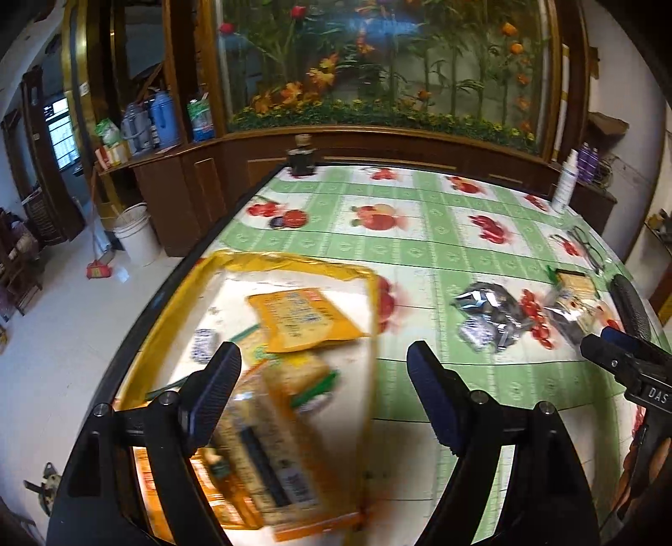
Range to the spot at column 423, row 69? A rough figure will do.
0.87 meters from the camera.

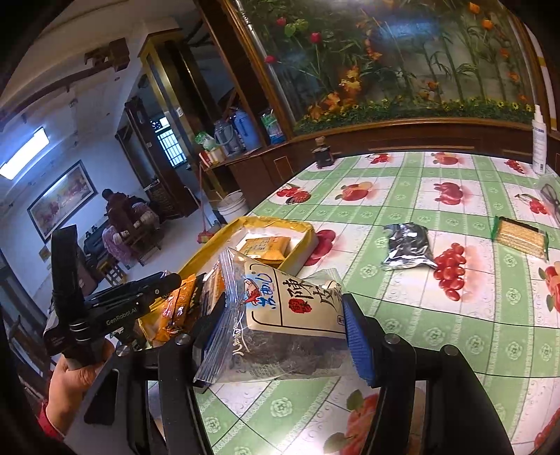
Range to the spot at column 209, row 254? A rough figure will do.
0.40 meters from the camera.

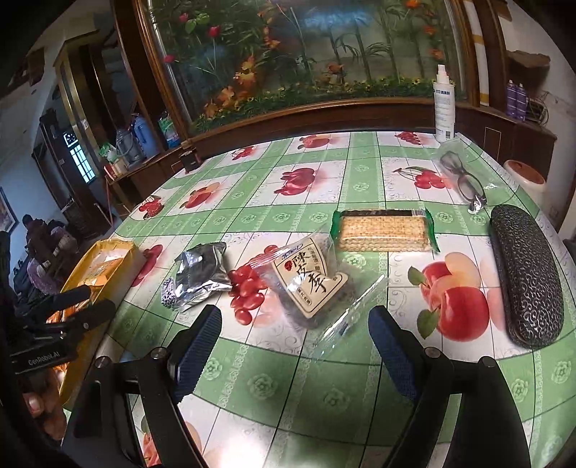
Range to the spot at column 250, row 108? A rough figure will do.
1.09 meters from the camera.

